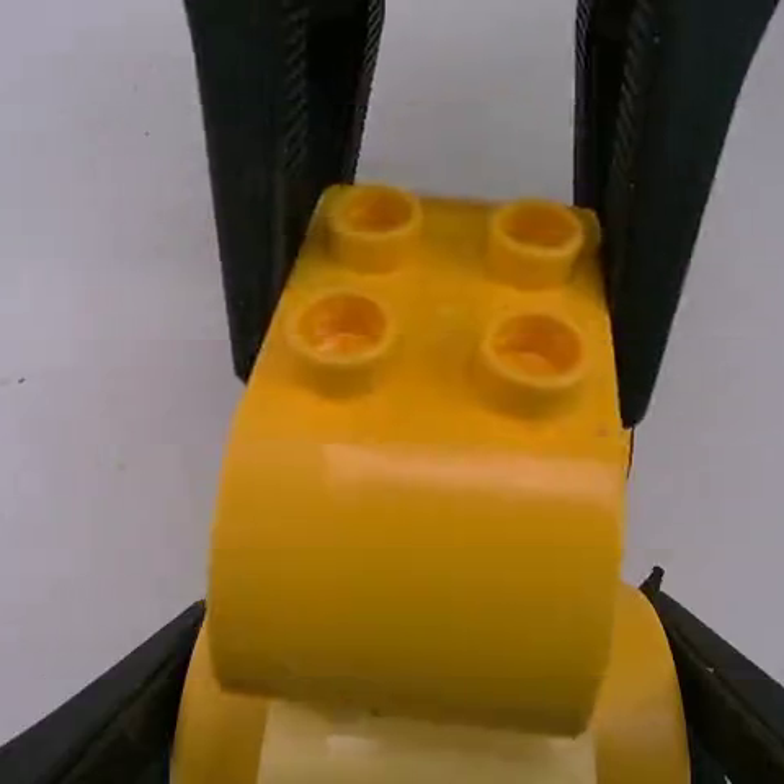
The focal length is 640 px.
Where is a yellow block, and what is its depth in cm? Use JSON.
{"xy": [417, 539], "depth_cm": 4.9}
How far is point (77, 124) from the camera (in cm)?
18.9
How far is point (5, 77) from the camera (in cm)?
20.4
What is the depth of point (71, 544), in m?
0.114
